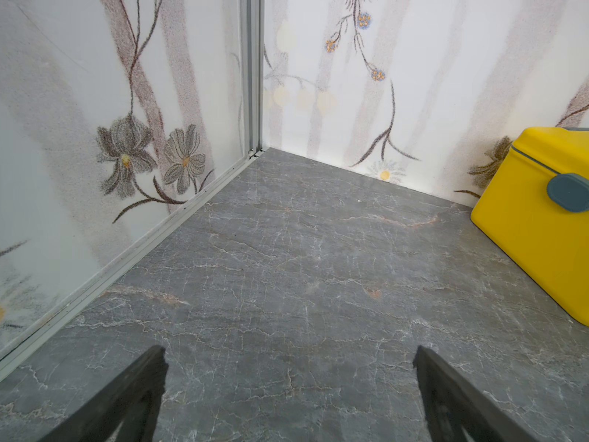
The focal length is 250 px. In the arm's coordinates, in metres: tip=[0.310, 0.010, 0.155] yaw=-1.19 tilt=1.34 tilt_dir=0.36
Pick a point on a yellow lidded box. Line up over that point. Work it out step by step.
Yellow lidded box: pixel (561, 229)
Where the gripper would land: below the picture
Error right in the picture ~ 0.343 m
Error up in the picture ~ 0.185 m
Picture right, in the arm's axes = (cos(yaw), sin(yaw)) = (cos(-1.19), sin(-1.19)) = (0.372, -0.928)
Picture up, in the arm's axes = (-sin(yaw), cos(yaw)) = (0.928, 0.372)
Move = error right * picture right + error up * picture up = 0.343 * (0.372, -0.928) + 0.185 * (0.928, 0.372) = (0.299, -0.249) m
New position = tip + move = (0.310, 0.010) + (0.299, -0.249) = (0.609, -0.239) m
Distance to move = sqrt(0.299**2 + (-0.249)**2) = 0.389 m
Lined up to begin with (within 0.02 m)? 0.389 >= 0.02, so no
